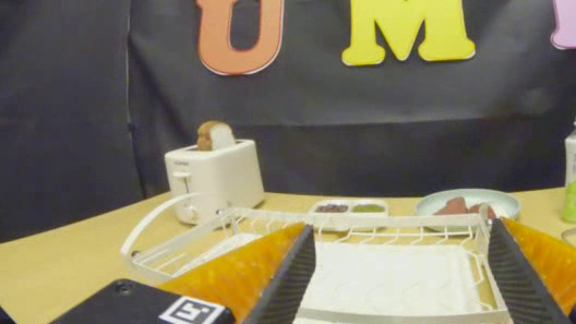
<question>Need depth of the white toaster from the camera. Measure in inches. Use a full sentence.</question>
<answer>Measured from the camera, the white toaster is 25.8 inches away.</answer>
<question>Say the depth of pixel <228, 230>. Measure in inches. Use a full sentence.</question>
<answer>From the viewpoint of this photo, pixel <228, 230> is 24.9 inches away.</answer>
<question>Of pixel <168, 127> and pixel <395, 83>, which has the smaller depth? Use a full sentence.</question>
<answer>Between pixel <168, 127> and pixel <395, 83>, the lens is nearest to pixel <395, 83>.</answer>
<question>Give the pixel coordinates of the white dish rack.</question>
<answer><370, 275></answer>
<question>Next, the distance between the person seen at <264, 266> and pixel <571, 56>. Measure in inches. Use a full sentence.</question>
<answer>This image doesn't seem to have a person in it.</answer>
